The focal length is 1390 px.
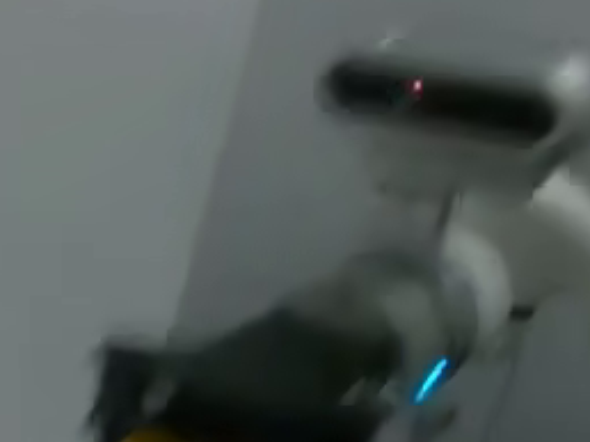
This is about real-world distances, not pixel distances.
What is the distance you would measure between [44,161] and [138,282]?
106 millimetres

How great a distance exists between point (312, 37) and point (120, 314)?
25.15 inches

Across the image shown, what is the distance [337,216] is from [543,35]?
285 millimetres

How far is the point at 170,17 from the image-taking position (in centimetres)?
94.4

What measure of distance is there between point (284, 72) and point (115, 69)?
23.85 inches

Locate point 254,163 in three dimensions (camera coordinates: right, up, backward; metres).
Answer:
(-0.044, 0.063, -1.545)

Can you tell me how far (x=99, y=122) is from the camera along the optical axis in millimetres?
945

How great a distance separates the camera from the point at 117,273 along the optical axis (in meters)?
0.962

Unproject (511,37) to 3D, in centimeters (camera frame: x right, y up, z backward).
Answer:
(22.6, 19.2, -153.9)

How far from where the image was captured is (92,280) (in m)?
0.960

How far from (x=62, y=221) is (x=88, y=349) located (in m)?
0.092

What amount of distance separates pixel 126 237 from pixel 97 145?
0.066 metres

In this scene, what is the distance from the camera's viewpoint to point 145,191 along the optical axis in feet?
3.141

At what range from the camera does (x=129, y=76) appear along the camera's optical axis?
944mm

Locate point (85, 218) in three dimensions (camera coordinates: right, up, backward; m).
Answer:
(-0.143, 0.002, -0.953)

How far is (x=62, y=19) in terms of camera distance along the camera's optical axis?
93.2cm

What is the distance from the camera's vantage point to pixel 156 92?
0.949m

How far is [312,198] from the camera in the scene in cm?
155.1
